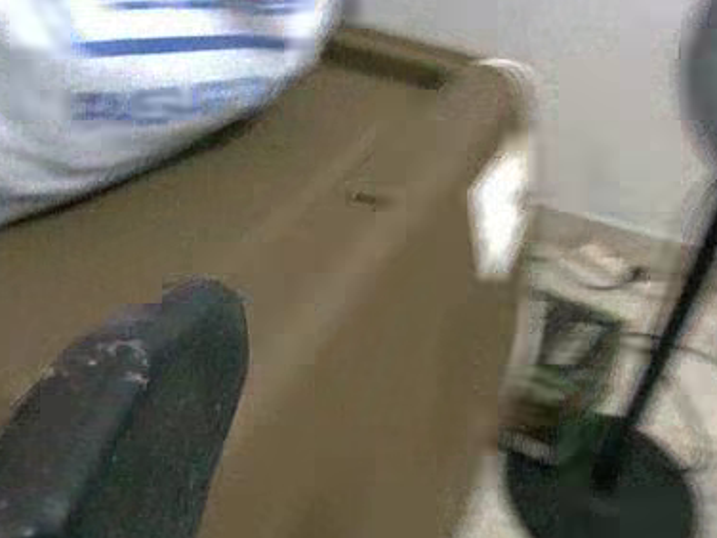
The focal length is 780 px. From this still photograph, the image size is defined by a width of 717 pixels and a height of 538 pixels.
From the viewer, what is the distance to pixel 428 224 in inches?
12.42

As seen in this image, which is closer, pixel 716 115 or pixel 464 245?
pixel 464 245

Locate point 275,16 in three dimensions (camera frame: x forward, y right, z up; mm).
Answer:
(334, -34, 107)

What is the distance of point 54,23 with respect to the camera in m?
0.256

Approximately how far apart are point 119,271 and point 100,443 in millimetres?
207

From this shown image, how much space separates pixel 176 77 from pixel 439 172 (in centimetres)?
11.2

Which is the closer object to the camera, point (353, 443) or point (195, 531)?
point (195, 531)

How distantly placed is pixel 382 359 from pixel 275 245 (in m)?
0.056

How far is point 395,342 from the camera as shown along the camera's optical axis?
0.957 feet

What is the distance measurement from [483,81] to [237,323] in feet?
1.175

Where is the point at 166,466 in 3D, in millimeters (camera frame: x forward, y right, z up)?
(76, -18, -19)

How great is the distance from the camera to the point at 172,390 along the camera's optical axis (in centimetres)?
7.7

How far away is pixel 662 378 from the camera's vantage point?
0.958m

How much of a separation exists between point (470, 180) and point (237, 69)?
4.58 inches

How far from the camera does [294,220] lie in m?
0.290

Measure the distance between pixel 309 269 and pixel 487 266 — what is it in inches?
6.51

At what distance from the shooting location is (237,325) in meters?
0.103

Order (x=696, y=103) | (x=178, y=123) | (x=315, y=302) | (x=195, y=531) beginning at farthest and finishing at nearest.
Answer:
(x=696, y=103) → (x=178, y=123) → (x=315, y=302) → (x=195, y=531)

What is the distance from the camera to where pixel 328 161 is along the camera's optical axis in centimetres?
34.6

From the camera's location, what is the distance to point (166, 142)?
0.320 m

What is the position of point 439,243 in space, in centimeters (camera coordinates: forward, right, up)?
(32.9, 3.5, 1.1)

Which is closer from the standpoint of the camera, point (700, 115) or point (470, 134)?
point (470, 134)

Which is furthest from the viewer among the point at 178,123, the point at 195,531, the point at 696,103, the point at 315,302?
the point at 696,103
